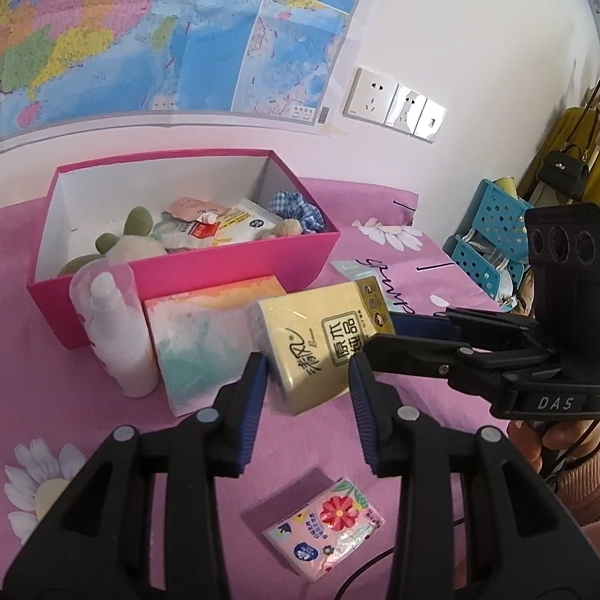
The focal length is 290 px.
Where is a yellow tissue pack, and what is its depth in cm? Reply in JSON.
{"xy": [314, 342], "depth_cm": 12.3}
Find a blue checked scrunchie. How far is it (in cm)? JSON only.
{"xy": [300, 208], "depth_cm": 29.0}
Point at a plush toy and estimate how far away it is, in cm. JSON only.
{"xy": [134, 240], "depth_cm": 21.8}
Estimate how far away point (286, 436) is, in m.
0.213
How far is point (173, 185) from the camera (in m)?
0.315
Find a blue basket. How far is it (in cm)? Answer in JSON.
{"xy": [493, 237], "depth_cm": 73.7}
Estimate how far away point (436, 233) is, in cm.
80.3
